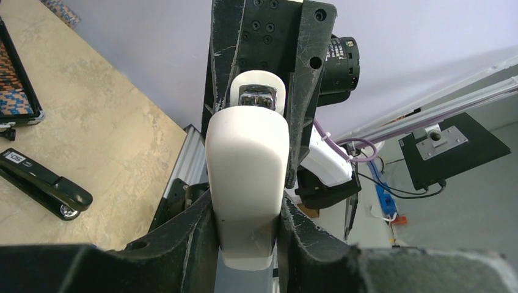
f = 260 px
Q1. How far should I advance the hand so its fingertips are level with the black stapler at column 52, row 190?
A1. around 148 mm

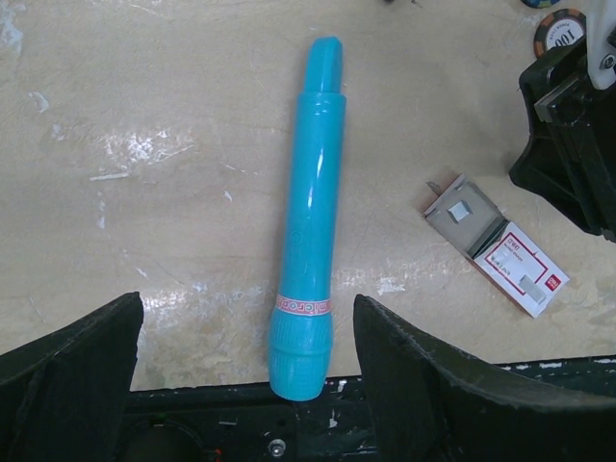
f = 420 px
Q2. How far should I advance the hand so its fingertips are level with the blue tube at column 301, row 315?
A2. around 57 mm

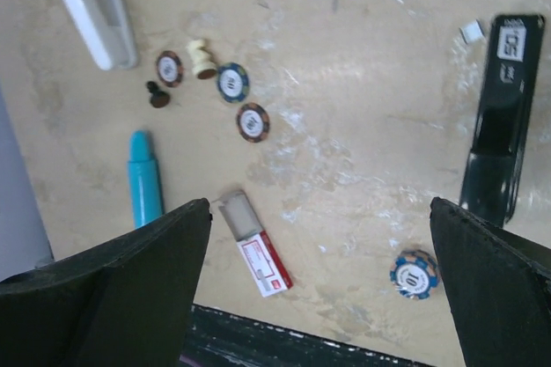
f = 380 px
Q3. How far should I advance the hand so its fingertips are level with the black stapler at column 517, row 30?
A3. around 125 mm

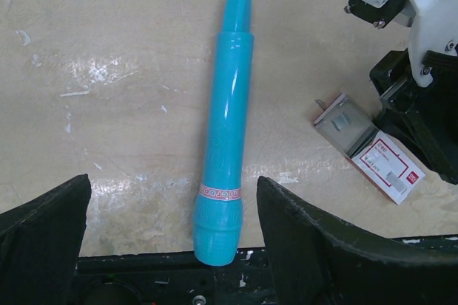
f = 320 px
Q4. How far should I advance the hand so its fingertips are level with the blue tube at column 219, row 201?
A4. around 53 mm

